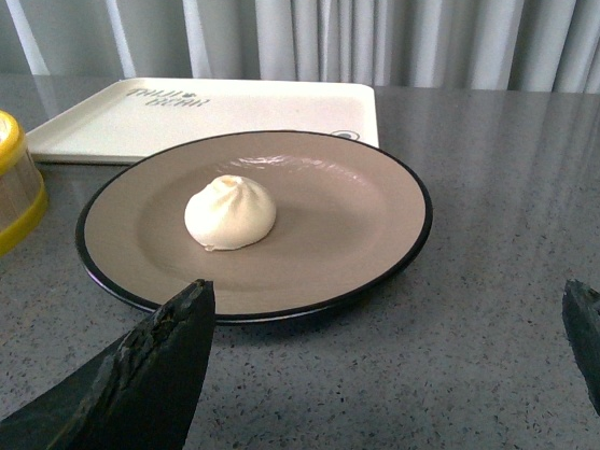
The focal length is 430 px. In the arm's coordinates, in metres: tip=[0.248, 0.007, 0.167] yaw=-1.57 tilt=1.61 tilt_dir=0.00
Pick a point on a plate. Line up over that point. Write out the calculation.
Plate: at (356, 213)
Going straight down, the gripper lands: below the picture
Offset right in the picture ≈ -0.001 m
Offset up in the picture ≈ 0.198 m
Picture right, in the arm's axes = (cos(yaw), sin(yaw)) = (cos(-1.57), sin(-1.57)) = (0.001, -1.000)
Picture up, in the arm's axes = (-sin(yaw), cos(yaw)) = (1.000, 0.001)
Move = offset right · picture right + offset up · picture up = -0.001 · (0.001, -1.000) + 0.198 · (1.000, 0.001) = (0.198, 0.001) m
Goal = tip + move = (0.248, 0.007) + (0.198, 0.001) = (0.446, 0.008) m
Length of the move = √(0.198² + 0.001²) = 0.198 m
Lined up already (within 0.02 m)? 0.198 ≥ 0.02, so no
